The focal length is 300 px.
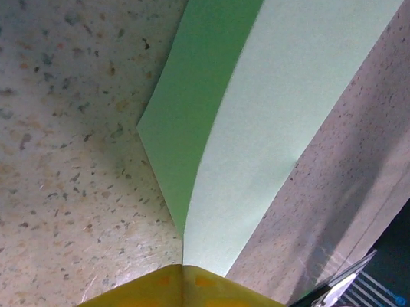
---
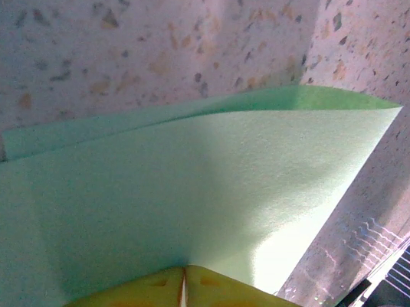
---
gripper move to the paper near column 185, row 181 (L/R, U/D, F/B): Right: 0.0 inches / up: 1.6 inches / back: 0.3 inches
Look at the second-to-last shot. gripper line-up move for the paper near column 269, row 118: Right: 1.5 inches / up: 1.4 inches
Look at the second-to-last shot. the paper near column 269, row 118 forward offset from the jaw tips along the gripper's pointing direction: 2.3 inches
